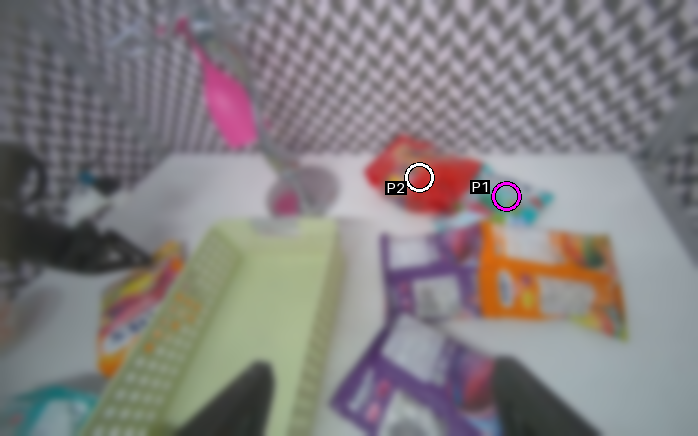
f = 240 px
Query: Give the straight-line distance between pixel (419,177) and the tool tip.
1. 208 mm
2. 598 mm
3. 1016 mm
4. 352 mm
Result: 4
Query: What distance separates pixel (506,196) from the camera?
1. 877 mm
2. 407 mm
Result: 2
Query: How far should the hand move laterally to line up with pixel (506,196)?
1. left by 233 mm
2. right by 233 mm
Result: 2
